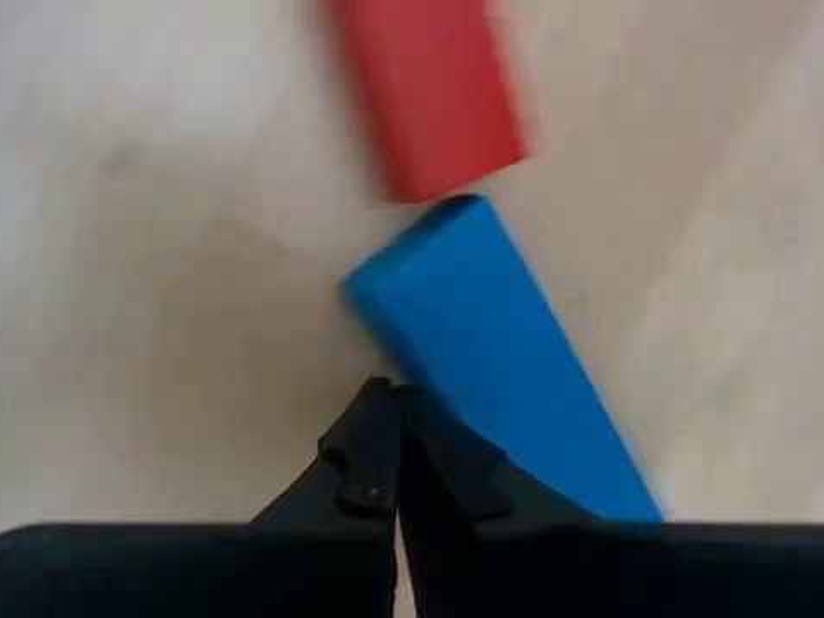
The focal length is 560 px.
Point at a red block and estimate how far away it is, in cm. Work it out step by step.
Pixel: (423, 60)
Edges: (364, 104), (502, 67)
Span in the image = √((502 - 364)² + (104 - 67)²) = 143 px
Physical span ≈ 2.4 cm
Distance from the camera = focal length × physical span / span in the image = 560 × 2.4 / 143 = 9.4 cm
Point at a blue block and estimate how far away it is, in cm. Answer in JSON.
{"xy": [450, 301], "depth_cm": 10.0}
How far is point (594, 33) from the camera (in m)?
0.111
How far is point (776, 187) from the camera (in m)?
0.132
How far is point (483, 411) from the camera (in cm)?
10.6
